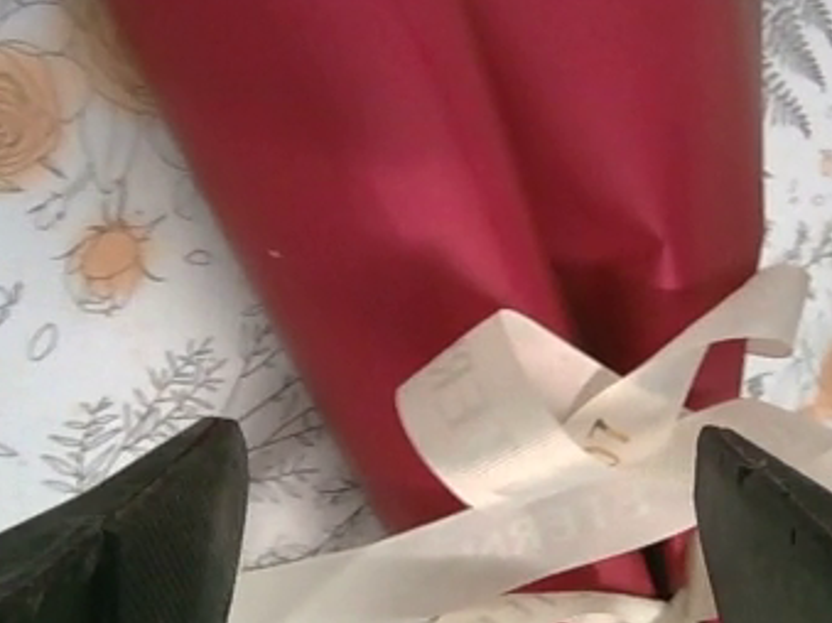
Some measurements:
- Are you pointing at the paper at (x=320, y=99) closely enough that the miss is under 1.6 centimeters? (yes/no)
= no
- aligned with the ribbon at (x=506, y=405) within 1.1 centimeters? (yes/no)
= no
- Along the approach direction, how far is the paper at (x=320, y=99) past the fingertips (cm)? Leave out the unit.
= 6.2
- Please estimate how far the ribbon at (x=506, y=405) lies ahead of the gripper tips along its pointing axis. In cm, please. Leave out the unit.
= 2.4
